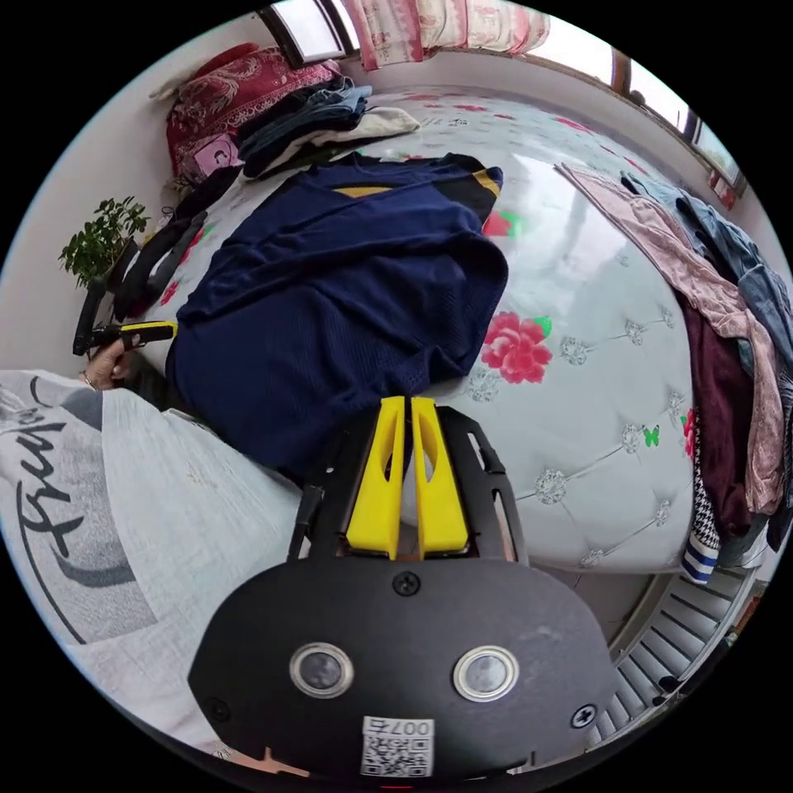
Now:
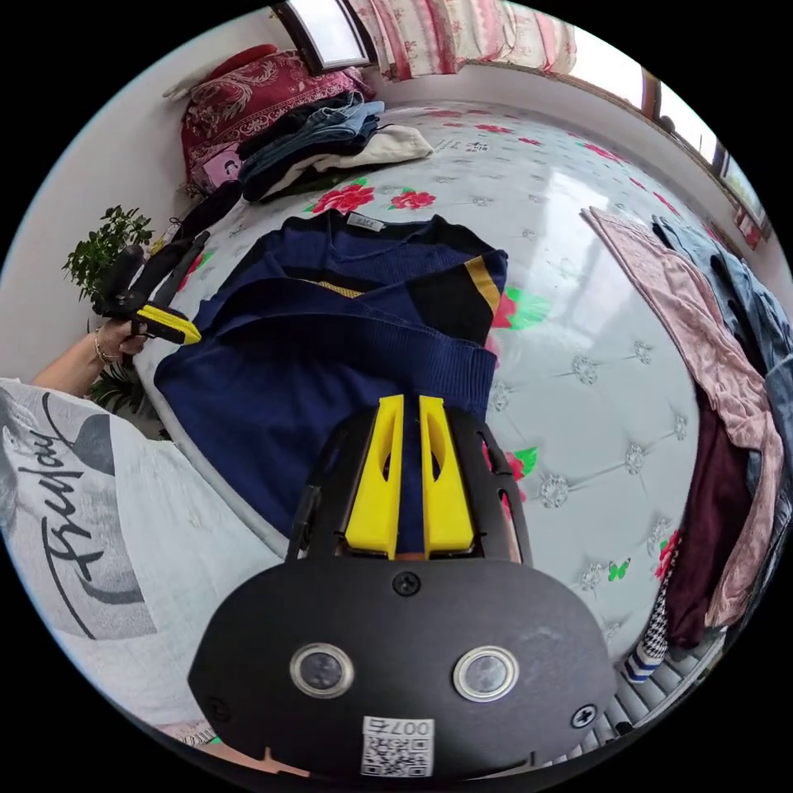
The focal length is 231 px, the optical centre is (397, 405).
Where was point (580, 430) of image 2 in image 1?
[583, 305]
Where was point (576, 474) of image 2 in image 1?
[590, 338]
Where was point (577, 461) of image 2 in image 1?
[587, 328]
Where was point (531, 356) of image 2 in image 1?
[529, 253]
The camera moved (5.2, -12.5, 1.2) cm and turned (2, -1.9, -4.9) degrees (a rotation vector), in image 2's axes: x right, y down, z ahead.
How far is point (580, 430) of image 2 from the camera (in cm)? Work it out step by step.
Match in image 1: (583, 305)
Lens distortion: too large to triangulate
Depth ~ 20.6 cm
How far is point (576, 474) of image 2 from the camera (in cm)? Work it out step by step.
Match in image 1: (590, 338)
Lens distortion: too large to triangulate
Depth ~ 19.6 cm
